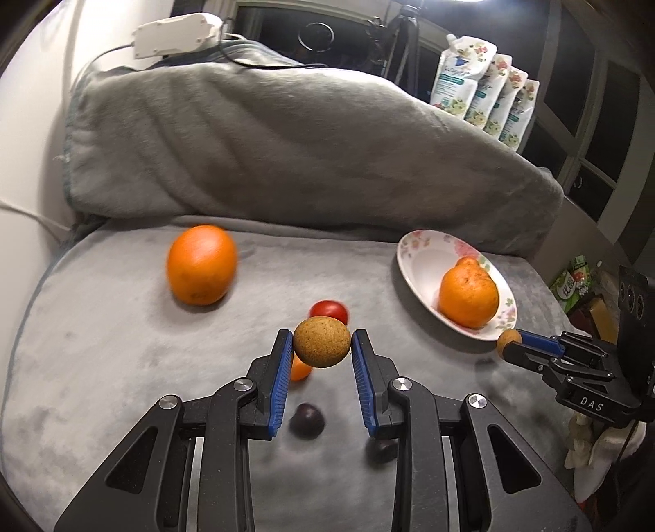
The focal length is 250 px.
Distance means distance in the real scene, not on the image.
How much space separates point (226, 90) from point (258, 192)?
12.1 cm

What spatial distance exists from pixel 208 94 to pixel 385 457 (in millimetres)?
335

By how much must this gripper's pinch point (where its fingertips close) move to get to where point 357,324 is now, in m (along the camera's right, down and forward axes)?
(0.033, 0.013, 0.097)

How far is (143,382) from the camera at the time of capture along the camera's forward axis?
139 mm

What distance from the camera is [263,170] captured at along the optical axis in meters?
0.242

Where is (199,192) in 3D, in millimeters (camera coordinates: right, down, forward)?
(-142, -91, 255)

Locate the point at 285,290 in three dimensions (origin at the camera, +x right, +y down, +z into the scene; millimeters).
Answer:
(-35, 17, 238)

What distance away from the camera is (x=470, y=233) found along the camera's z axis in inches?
14.23

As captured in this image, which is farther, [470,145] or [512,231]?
[512,231]

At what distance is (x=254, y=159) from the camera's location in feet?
0.760

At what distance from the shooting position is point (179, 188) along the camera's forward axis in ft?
0.796

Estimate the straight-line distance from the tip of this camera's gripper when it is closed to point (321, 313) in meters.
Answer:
0.069

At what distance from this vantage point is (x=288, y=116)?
204 mm

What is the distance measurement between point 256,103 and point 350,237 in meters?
0.202

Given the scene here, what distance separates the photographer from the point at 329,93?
0.197 m

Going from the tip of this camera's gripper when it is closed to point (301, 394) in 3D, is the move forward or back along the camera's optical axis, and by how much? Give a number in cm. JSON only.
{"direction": "forward", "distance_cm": 3.9}

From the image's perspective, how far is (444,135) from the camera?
237 millimetres

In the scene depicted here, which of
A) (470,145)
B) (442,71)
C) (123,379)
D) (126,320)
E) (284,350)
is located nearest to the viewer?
(284,350)

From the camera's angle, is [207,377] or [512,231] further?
[512,231]

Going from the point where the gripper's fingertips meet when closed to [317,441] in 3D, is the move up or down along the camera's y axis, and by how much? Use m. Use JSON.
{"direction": "down", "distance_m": 0.082}

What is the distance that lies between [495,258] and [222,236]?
0.448 m

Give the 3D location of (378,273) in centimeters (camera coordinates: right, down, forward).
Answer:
(6.3, 0.2, 28.4)

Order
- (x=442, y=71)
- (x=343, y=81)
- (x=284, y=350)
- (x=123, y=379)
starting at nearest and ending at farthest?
(x=284, y=350)
(x=123, y=379)
(x=343, y=81)
(x=442, y=71)

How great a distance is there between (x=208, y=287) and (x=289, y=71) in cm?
21.6

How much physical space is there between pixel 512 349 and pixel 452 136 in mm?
241

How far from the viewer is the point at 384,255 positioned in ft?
1.020

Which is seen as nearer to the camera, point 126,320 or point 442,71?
point 126,320
